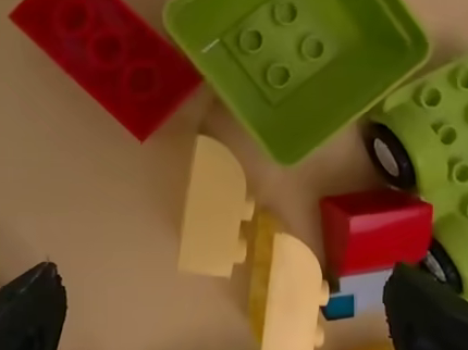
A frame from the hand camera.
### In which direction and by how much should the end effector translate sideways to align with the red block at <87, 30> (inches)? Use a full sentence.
Seen from the wrist camera, the red block at <87, 30> is offset from the fingertips by 1.9 in to the left.

